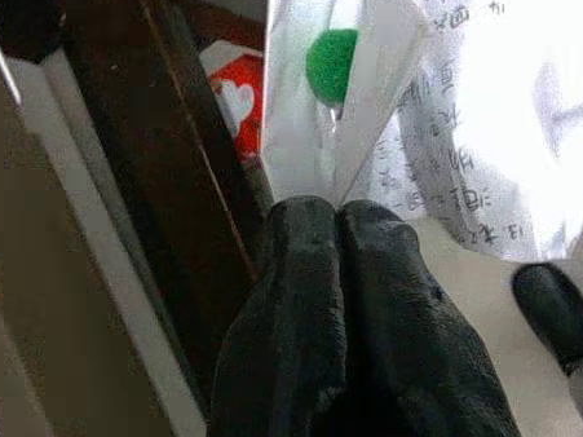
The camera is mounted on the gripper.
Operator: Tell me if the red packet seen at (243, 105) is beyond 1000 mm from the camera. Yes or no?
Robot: No.
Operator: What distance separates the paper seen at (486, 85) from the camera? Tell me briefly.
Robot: Somewhere near 98 mm.
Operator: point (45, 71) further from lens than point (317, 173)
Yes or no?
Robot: Yes.
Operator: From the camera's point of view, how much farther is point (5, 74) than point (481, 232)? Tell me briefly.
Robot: 76 mm more distance.
